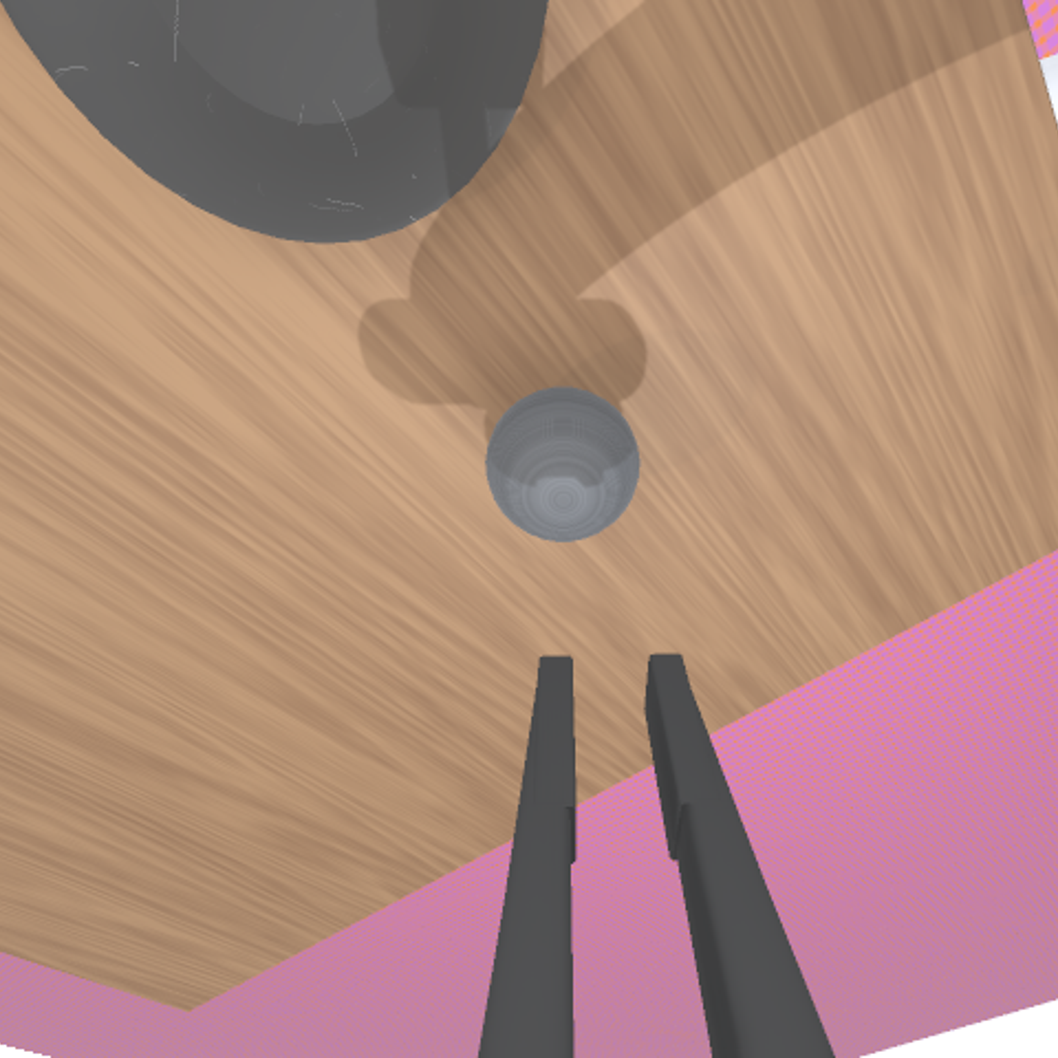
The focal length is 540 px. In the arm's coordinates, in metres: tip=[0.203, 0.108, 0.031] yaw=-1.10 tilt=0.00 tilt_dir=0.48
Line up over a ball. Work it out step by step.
Ball: pixel (563, 463)
Going straight down, the gripper lands at: (589, 493)
Offset right in the image: about -0.010 m
Offset up in the image: about 0.012 m
Image right, in the arm's axes = (cos(yaw), sin(yaw)) = (cos(-1.10), sin(-1.10)) = (0.454, -0.891)
Image up, in the arm's axes = (-sin(yaw), cos(yaw)) = (0.891, 0.454)
Move = offset right * image right + offset up * image up = -0.010 * (0.454, -0.891) + 0.012 * (0.891, 0.454) = (0.006, 0.014) m
Target = tip + move = (0.203, 0.108) + (0.006, 0.014) = (0.209, 0.122) m
Distance to move = sqrt(0.006^2 + 0.014^2) = 0.015 m
Lined up already (within 0.02 m)? 0.015 < 0.02, so yes
